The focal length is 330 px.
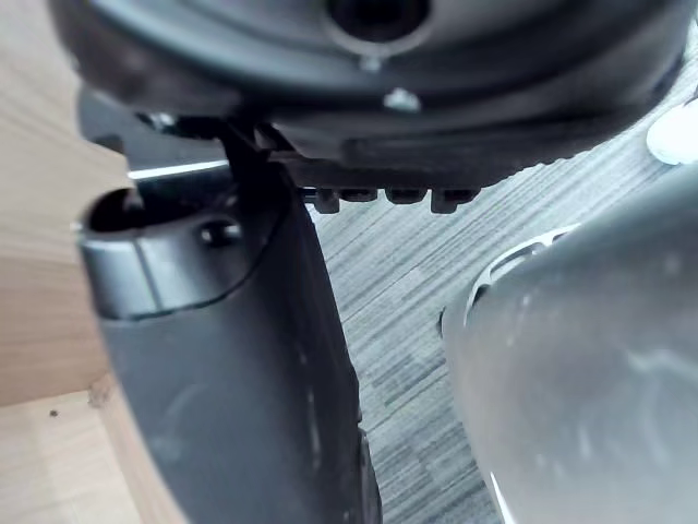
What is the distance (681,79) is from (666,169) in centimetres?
15.4

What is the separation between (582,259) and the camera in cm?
10.4

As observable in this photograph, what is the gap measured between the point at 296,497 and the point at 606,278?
0.13 meters

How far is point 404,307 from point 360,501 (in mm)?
523

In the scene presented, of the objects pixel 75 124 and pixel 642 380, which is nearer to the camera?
pixel 642 380

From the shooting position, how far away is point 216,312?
1.97 inches

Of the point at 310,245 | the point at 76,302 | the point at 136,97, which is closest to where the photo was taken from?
the point at 136,97

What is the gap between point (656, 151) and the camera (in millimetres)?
507

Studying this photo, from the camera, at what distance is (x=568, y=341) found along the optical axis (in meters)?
0.14

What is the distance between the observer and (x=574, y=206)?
0.54 meters

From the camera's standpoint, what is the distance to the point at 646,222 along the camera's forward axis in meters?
0.09

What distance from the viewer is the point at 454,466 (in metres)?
0.55

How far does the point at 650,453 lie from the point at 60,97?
1.409ft

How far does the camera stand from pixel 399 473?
22.40 inches

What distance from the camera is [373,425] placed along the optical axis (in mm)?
592

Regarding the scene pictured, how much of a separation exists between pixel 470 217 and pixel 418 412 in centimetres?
35.3

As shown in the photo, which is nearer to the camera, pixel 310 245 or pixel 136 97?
pixel 136 97

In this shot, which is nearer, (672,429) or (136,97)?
(136,97)

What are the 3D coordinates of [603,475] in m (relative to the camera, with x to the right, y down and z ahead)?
(0.087, 0.073, 0.115)

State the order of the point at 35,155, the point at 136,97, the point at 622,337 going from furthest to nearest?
the point at 35,155, the point at 622,337, the point at 136,97

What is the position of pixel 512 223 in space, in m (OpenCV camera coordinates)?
(0.265, -0.077, 0.562)

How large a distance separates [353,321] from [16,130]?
506 millimetres

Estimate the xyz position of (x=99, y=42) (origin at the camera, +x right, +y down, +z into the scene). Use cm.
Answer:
(-3.3, -2.9, 4.1)
